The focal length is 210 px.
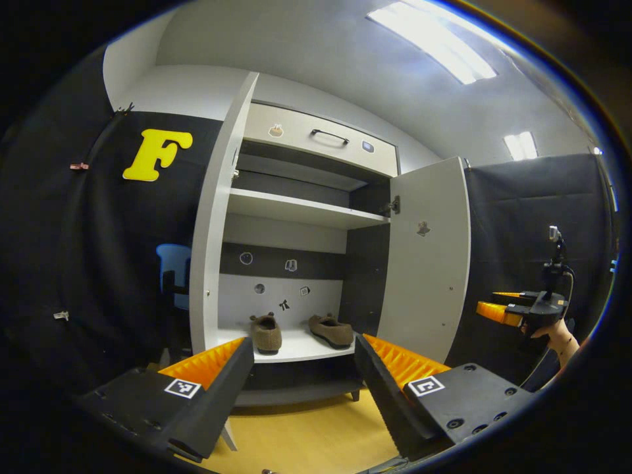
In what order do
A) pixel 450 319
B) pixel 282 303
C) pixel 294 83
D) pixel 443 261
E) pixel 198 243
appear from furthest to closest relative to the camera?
1. pixel 294 83
2. pixel 282 303
3. pixel 443 261
4. pixel 450 319
5. pixel 198 243

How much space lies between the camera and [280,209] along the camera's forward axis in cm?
58.2

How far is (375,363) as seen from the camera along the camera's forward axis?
0.10 metres

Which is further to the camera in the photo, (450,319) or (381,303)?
(381,303)

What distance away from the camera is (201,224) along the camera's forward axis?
0.590 ft

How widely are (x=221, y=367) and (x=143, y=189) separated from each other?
92.6 cm

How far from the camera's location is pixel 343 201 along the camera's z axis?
0.86 meters

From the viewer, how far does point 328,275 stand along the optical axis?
2.671 feet

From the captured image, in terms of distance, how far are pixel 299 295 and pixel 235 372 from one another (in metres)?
0.68

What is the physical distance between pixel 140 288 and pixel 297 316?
2.234 feet

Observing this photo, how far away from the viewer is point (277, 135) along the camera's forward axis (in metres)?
0.49

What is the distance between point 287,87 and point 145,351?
7.526ft

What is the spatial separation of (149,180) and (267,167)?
0.54 metres

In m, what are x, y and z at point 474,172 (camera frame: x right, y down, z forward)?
(0.952, -0.442, 0.936)

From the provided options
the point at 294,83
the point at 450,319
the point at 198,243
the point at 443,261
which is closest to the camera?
the point at 198,243

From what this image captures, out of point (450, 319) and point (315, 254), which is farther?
point (315, 254)

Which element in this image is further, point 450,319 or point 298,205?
point 298,205

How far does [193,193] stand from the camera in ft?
2.60

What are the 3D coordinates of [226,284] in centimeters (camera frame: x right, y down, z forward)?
(-30.4, 18.1, 65.1)

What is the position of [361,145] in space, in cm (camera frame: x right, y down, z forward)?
(14.6, -32.7, 59.8)

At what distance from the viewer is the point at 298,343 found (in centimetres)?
55.6

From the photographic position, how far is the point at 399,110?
5.863 feet

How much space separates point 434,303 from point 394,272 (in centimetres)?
17.1
